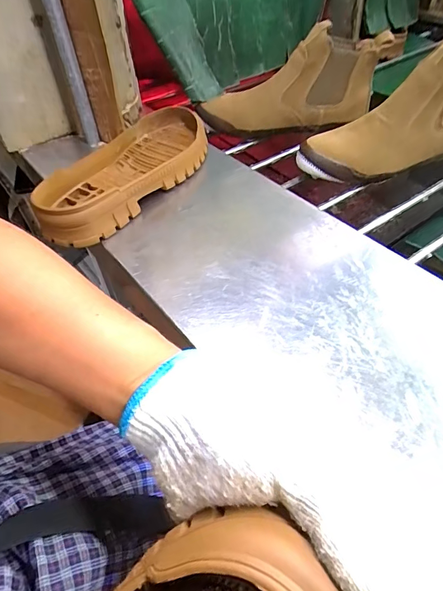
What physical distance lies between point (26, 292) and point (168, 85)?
0.79 meters

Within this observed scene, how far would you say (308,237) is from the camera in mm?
445

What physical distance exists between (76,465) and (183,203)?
1.074ft

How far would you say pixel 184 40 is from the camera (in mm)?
633

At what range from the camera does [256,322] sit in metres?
0.36

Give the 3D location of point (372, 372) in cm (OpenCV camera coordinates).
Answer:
(12.5, 6.4, 32.4)

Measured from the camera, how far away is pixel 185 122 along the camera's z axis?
2.007ft

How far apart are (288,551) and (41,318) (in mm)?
177

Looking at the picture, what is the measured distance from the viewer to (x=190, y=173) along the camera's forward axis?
1.775ft

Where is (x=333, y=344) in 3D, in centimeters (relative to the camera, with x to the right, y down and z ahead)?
(9.8, 4.3, 34.4)

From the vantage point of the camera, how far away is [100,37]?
500 mm

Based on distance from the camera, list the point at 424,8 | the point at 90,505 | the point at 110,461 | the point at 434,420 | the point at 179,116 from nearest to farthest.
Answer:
1. the point at 434,420
2. the point at 90,505
3. the point at 110,461
4. the point at 179,116
5. the point at 424,8

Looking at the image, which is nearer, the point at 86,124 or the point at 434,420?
the point at 434,420

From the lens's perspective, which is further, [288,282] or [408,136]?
[408,136]

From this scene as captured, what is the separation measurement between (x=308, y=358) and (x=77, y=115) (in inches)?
20.63

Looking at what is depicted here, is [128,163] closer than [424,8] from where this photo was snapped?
Yes

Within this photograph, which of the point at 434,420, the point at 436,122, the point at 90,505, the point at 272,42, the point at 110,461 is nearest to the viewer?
the point at 434,420

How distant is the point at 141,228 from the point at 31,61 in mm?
316

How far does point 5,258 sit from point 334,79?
57.6 cm

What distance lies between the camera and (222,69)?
2.465 ft

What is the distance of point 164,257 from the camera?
436mm

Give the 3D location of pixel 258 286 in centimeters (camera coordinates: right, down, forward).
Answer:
(3.8, -0.9, 39.5)

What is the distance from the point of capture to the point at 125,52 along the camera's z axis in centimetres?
59.9
